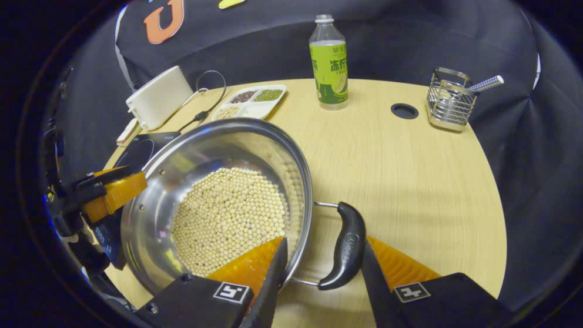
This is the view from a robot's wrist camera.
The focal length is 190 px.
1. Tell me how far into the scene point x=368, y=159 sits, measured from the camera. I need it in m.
0.256 m
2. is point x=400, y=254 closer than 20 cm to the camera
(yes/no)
Yes
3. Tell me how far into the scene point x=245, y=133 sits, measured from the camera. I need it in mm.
239 mm
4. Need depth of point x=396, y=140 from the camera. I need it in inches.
10.5 in
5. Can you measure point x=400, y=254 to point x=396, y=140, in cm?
23.0 cm
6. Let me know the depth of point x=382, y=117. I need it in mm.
312 mm
